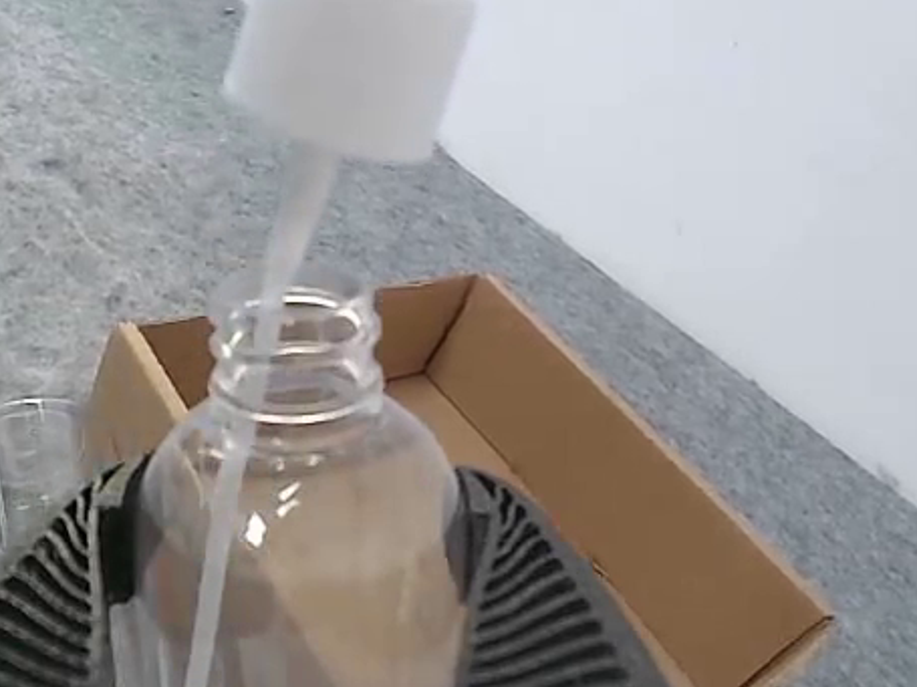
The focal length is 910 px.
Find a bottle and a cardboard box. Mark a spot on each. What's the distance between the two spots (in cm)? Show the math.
Bottle: at (343, 613), depth ≈ 10.6 cm
Cardboard box: at (728, 621), depth ≈ 28.3 cm
Difference across the image ≈ 13.6 cm
Depth difference = 28.3 - 10.6 = 17.7 cm
Total distance = √(difference across the image² + depth difference²) = √(13.6² + 17.7²) = 22.3 cm
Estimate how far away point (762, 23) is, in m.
0.403
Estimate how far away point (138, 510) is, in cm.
11.9
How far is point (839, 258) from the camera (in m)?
0.418
